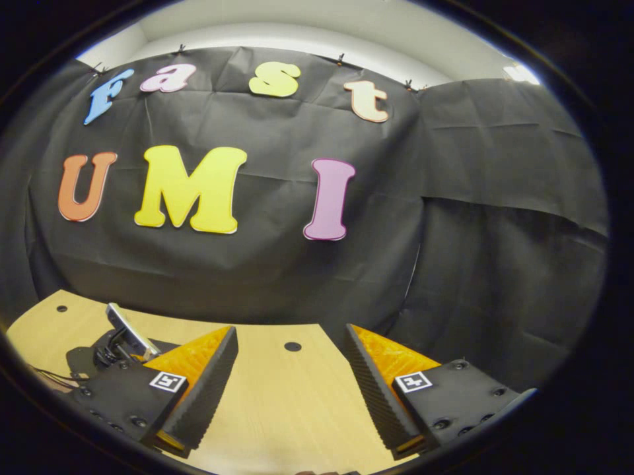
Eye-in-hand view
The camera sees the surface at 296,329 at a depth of 0.662 meters.
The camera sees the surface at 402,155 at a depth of 0.760 meters.
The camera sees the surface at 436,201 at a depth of 0.764 meters.
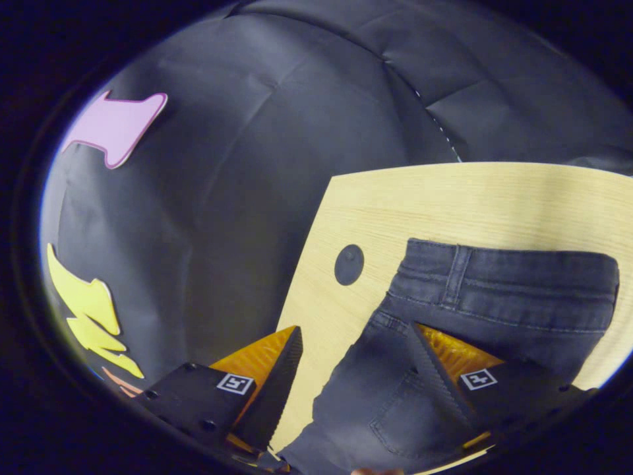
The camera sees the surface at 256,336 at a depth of 0.379 meters.
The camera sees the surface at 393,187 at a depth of 0.225 meters.
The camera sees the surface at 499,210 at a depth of 0.111 meters.
